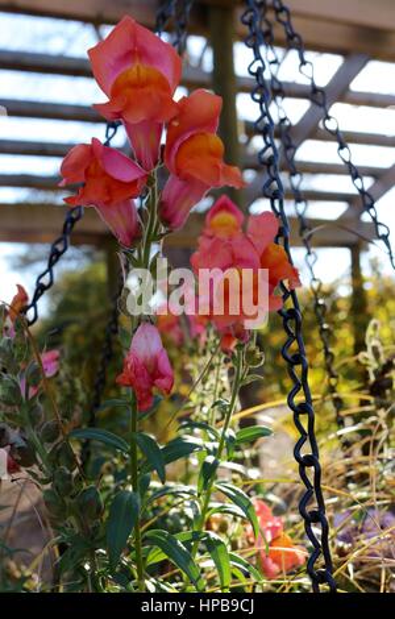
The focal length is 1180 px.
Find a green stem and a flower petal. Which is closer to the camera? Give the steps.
Green stem: pixel (221, 448), depth: about 48.8 cm
Flower petal: pixel (133, 53), depth: about 44.1 cm
Compare the depths: 44.1 < 48.8
Closer to the camera: flower petal
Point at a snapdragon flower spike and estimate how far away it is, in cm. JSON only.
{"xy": [240, 257], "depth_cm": 47.3}
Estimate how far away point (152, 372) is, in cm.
43.9
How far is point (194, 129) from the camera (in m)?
0.443
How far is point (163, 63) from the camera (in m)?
0.442
